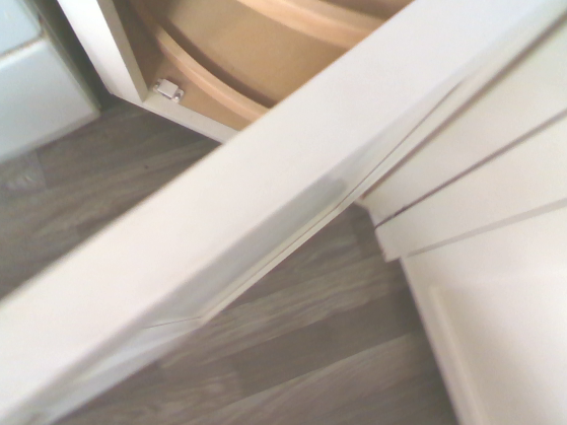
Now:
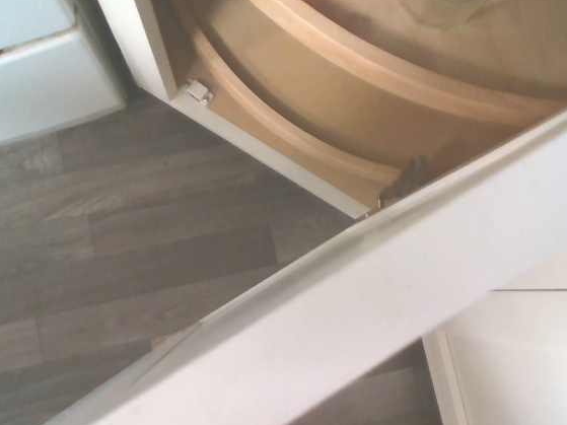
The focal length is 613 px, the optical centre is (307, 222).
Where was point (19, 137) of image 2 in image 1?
[0, 156]
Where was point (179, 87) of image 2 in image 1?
[149, 88]
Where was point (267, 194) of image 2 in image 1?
hidden
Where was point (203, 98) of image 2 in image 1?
[174, 96]
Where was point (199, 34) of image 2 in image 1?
[162, 33]
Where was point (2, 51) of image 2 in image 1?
out of view
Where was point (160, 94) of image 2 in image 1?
[132, 97]
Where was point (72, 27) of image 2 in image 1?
[39, 36]
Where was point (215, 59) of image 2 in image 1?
[180, 54]
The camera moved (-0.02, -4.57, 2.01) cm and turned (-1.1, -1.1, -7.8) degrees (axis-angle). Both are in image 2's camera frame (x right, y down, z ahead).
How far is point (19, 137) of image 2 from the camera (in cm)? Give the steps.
In image 1: (0, 156)
Lens distortion: small
Corrected for the turn = (0, 156) rotated by (1.1, 1.1, 7.8) degrees = (26, 105)
Shift in y = 105 - 137 = -32 px
Pixels from centre = 105 - 222 = -117 px
Depth = (focal length * move down - pixels from centre * move ahead) / shift = (613 * (-4.57) - (-117) * 2.01) / (-32) = (-2801.41 - (-235.17)) / (-32) = -2566.24 / (-32) = 80.2 cm
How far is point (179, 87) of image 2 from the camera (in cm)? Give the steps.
In image 1: (149, 88)
Lens distortion: small
Corrected for the turn = (149, 88) rotated by (1.1, 1.1, 7.8) degrees = (181, 57)
Shift in y = 57 - 87 = -30 px
Pixels from centre = 57 - 222 = -165 px
Depth = (focal length * move down - pixels from centre * move ahead) / shift = (613 * (-4.57) - (-165) * 2.01) / (-30) = (-2801.41 - (-331.65)) / (-30) = -2469.76 / (-30) = 82.3 cm
